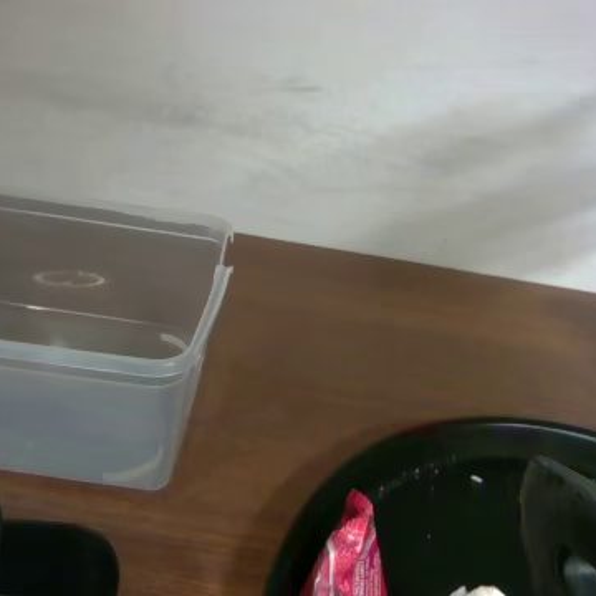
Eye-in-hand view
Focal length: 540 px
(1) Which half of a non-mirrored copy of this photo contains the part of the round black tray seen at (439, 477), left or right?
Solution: right
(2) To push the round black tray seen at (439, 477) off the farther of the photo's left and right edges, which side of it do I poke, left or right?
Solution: right
